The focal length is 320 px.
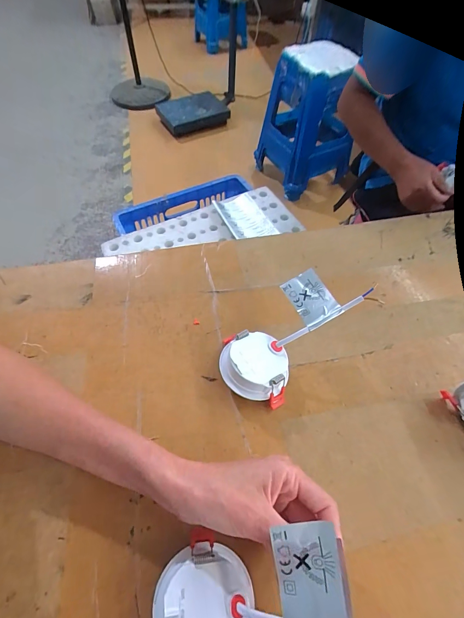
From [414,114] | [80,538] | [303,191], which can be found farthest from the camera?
[303,191]

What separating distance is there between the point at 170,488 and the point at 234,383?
0.112 meters

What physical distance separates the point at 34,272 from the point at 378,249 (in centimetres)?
45.2

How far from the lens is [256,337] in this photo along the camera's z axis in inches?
13.04

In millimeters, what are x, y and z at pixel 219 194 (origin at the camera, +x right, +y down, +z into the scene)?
(-45, -423, 1166)

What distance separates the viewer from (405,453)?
297 mm

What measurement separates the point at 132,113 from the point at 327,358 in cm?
266.3

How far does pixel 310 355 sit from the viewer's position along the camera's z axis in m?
0.349

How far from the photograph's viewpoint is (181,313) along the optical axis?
37.6 centimetres

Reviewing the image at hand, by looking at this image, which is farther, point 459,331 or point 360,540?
point 459,331

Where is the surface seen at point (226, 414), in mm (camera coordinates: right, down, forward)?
(-6, 105, 315)

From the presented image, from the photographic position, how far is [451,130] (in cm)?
63.9

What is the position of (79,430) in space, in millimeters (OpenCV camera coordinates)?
(-119, 95, 247)

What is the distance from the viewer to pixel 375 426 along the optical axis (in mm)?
309

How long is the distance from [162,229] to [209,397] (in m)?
0.731

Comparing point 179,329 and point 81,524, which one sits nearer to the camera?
point 81,524

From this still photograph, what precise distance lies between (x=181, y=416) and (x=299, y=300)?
16.6 cm

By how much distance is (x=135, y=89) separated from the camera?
7.789 feet

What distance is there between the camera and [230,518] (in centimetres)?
21.0

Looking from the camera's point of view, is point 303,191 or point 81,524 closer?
point 81,524

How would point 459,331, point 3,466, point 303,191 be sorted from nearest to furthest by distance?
point 3,466, point 459,331, point 303,191

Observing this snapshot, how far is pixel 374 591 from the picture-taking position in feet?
0.794

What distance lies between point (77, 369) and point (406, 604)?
34.8 centimetres
